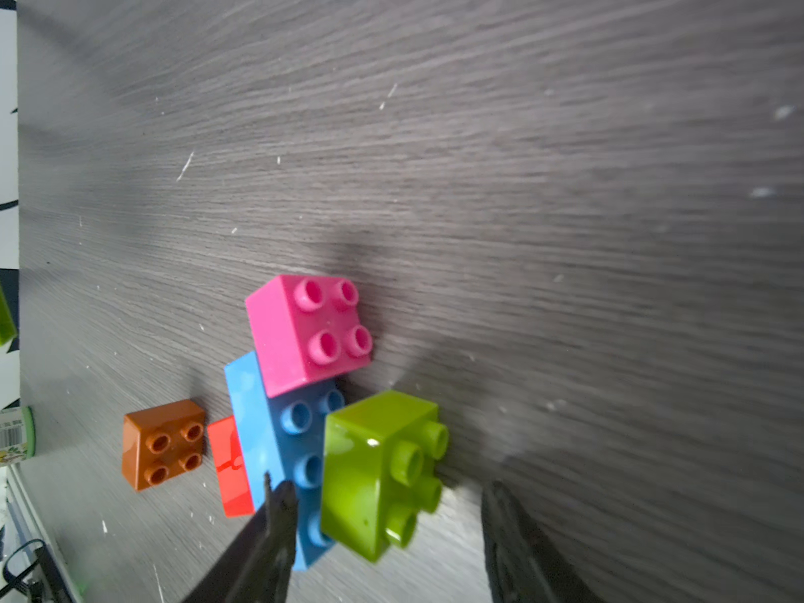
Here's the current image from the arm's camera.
Query: Should a rope on the square orange plastic brick at <162, 430> be pulled leftwards to centre it in the frame?
Result: No.
Query: Scanning the image column by column from right to left, which do you reach first, the square pink brick at <312, 342> or the square orange plastic brick at <162, 430>?
Result: The square pink brick.
Query: If pixel size alone were used to judge real size, would that method underestimate or overestimate the longer blue brick at <279, 423> relative to the square orange plastic brick at <162, 430>?
Result: Overestimate.
Query: A time-of-flight sensor at the camera times light round trips. Which gives the longer round trip: the square orange plastic brick at <162, 430> or the longer blue brick at <279, 423>?
Result: The square orange plastic brick.
